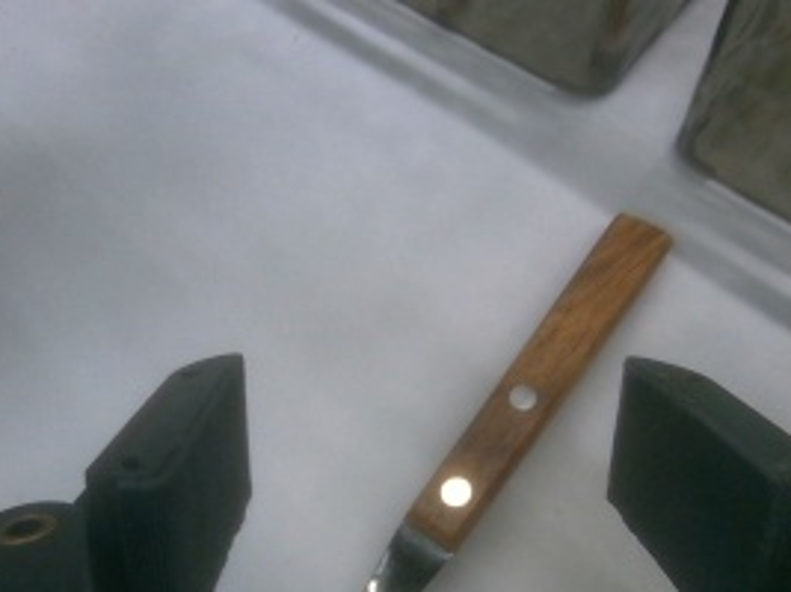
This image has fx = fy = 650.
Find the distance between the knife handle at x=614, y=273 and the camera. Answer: 6 in
